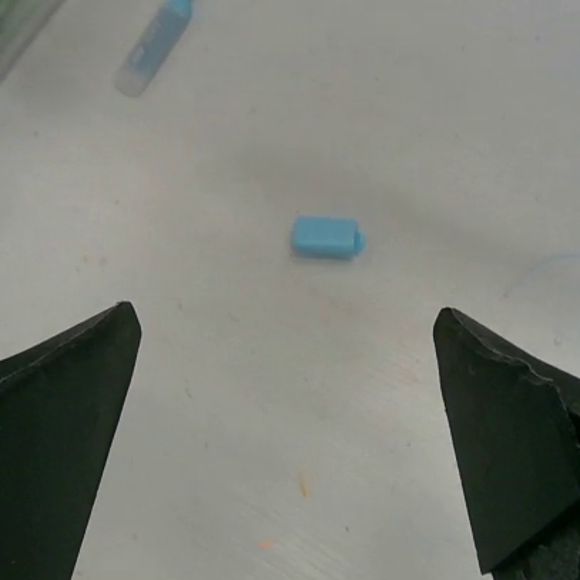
[request] How far does the blue cap extend at its longest?
[reply] ~4.6 cm
[request] Give the depth of the blue cap relative to the camera.
[reply] ~35.1 cm
[request] Not the length, the width: how wide is the blue cap?
[reply] ~2.6 cm
[request] Give me the direct distance from the blue cap at (325, 237) to the blue pen at (157, 39).
[reply] ~21.3 cm
[request] Please report the distance between the lens and the blue pen.
[reply] ~42.5 cm
